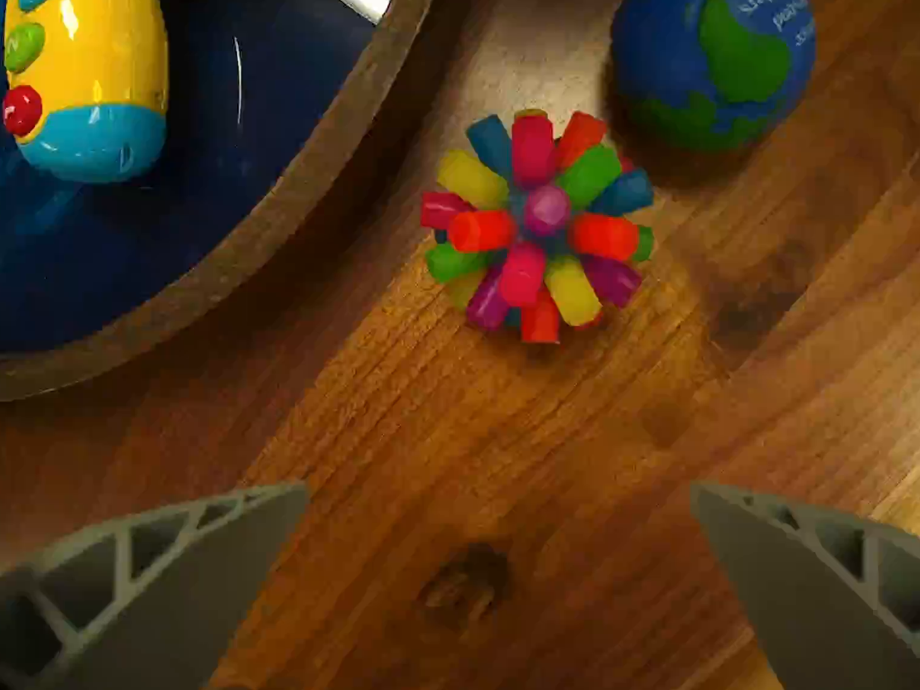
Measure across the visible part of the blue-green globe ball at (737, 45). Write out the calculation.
Real span ≈ 6.0 cm
Edge pixels: (612, 45), (815, 45)
Span in pixels = 815 − 612 = 203 px
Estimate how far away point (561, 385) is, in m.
0.229
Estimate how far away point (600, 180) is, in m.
0.161
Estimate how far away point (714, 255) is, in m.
0.219
